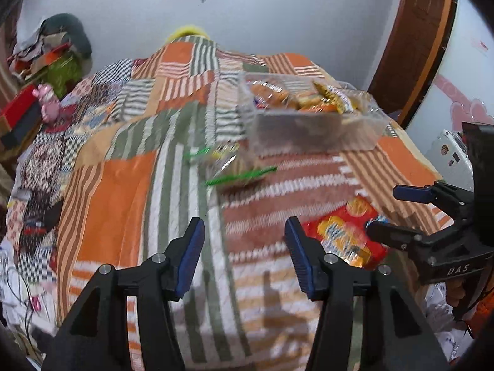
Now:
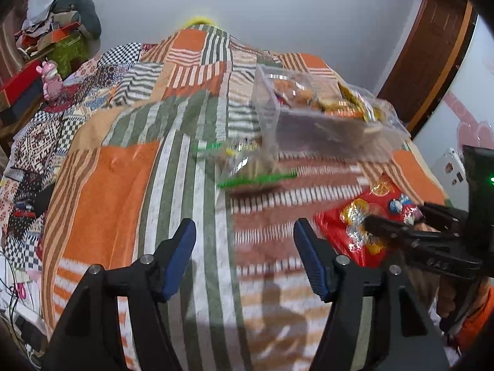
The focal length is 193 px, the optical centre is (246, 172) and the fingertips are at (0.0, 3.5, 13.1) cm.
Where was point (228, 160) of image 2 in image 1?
[215, 162]
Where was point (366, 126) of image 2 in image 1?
[342, 118]
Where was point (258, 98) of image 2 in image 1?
[241, 103]
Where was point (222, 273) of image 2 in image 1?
[217, 260]
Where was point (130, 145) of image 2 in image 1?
[130, 157]
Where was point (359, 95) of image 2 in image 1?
[335, 89]
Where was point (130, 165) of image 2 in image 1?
[131, 175]
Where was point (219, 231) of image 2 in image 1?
[213, 224]
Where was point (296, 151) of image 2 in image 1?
[279, 148]
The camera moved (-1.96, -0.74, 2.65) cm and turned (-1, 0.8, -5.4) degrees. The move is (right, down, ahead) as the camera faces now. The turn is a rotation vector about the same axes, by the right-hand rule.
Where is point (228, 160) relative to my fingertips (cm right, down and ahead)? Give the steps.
In image 1: (215, 162)
Lens distortion: small
Without the rotation = (215, 162) rotated by (1, -0.8, 5.4) degrees = (213, 156)
Disparity in x = 213 - 228 = -15 px
Pixels from centre = 213 - 246 = -33 px
Depth = (focal length · move right - pixels from centre · move ahead) / disparity = (193 · (-1.96) - (-33) · 2.65) / (-15) = (-378.28 - (-87.45)) / (-15) = -290.83 / (-15) = 19.4 cm
Right of the camera = (x - centre x) · depth / focal length = (228 - 246) · 19.4 / 193 = -1.8 cm
Down from the camera = (y - centre y) · depth / focal length = (160 - 172) · 19.4 / 193 = -1.2 cm
From the fingertips = (right, down, depth) - fingertips = (-1.8, -1.2, 19.4) - (0.0, 3.5, 13.1) = (-1.8, -4.7, 6.3) cm
If I closed now, would that point be between the fingertips? no
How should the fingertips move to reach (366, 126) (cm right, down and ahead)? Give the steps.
In image 1: (342, 118)
Lens distortion: too large to triangulate
Depth by eye ≈ 21.9 cm
Right of the camera ≈ 16.3 cm
Down from the camera ≈ -6.3 cm
From the fingertips = (right, down, depth) - fingertips = (16.3, -6.3, 21.9) - (0.0, 3.5, 13.1) = (16.3, -9.8, 8.8) cm
If I closed now, would that point be between the fingertips? no
